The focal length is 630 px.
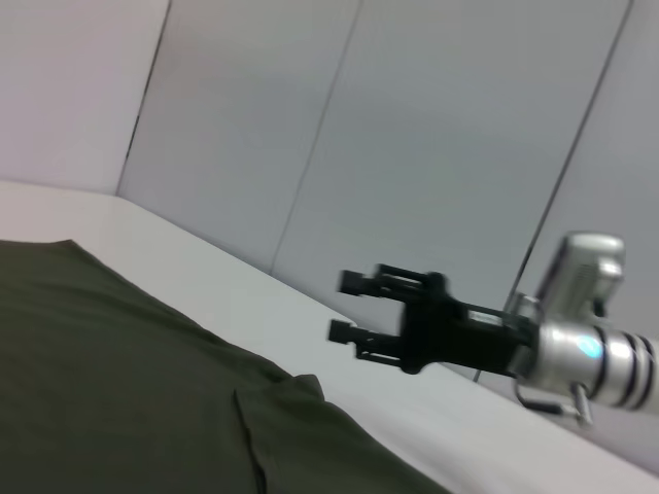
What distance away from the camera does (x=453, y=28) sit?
88.9 cm

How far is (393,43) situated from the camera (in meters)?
0.932

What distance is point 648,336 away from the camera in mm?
779

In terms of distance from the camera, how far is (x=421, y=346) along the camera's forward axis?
50.3cm

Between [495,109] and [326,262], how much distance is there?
338 millimetres

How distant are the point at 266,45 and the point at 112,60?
26.4 centimetres

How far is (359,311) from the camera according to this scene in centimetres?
96.1

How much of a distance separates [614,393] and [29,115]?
910mm

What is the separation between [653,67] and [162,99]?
78.2cm

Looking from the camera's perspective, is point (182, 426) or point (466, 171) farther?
point (466, 171)

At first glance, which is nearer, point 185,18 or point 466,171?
point 466,171

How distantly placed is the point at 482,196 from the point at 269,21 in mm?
457

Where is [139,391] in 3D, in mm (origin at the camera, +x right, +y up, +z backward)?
(-150, -116, -519)

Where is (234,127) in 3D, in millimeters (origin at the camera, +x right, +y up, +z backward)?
(-150, 212, -1070)

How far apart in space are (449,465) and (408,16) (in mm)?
635

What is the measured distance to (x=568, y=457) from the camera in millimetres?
718

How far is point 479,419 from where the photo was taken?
734 mm

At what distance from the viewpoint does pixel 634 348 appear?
468 millimetres

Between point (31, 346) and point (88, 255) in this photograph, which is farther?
point (88, 255)

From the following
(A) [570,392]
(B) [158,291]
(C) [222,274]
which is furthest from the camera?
(C) [222,274]

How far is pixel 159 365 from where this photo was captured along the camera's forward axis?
576 mm

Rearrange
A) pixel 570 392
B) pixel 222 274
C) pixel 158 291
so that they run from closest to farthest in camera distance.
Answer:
pixel 570 392, pixel 158 291, pixel 222 274

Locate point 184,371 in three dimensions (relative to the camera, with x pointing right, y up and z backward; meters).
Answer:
(-0.128, -0.112, -0.585)
